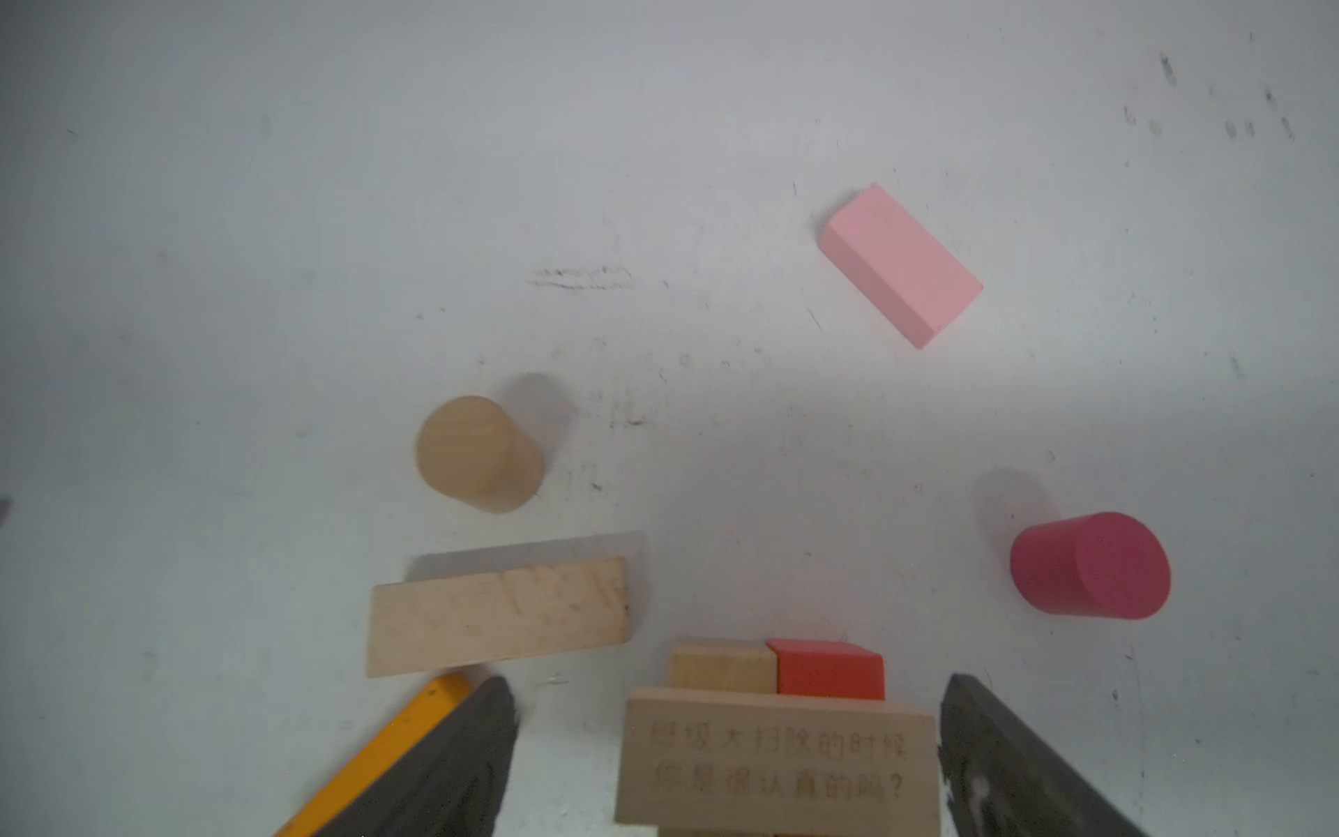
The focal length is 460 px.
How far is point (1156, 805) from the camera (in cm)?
14.4
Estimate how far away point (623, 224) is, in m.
0.197
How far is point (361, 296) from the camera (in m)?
0.183
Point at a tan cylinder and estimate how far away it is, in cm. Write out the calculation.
Pixel: (478, 452)
Edge pixels: (432, 414), (523, 503)
Size in the image = sqrt((523 - 432)^2 + (503 - 414)^2) = 127 px
Real size: about 3.8 cm
Distance from the camera = focal length * real size / size in the image = 460 * 3.8 / 127 = 13.8 cm
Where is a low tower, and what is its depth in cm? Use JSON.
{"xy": [778, 754], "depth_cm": 10.7}
